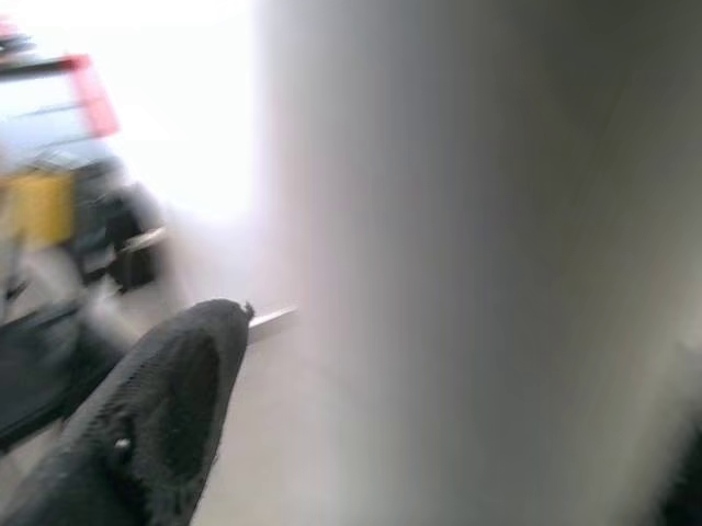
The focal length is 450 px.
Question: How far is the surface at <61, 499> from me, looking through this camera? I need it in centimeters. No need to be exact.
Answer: Roughly 7 centimeters

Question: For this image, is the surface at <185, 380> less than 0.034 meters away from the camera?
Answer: No

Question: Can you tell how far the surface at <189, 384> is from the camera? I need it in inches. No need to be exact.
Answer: Roughly 3 inches

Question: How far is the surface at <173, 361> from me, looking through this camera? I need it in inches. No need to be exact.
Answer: Roughly 3 inches

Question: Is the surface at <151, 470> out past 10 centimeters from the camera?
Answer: No

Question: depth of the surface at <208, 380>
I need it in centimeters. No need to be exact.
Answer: Roughly 7 centimeters

